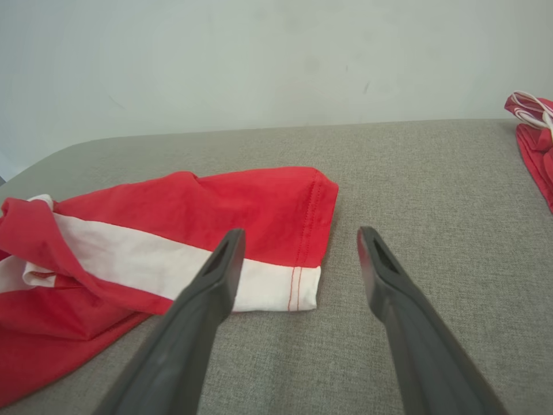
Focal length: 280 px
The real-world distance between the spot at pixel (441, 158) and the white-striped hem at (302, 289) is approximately 7 in.
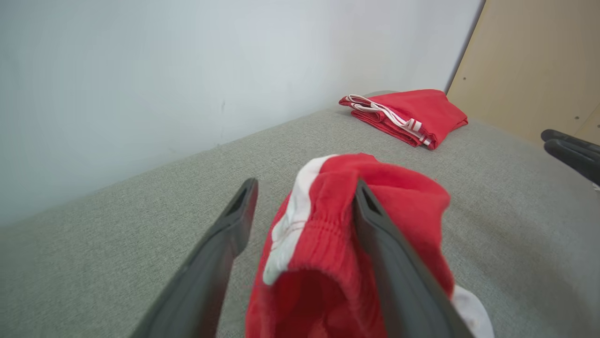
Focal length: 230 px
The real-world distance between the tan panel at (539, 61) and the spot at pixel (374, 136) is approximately 42 in.
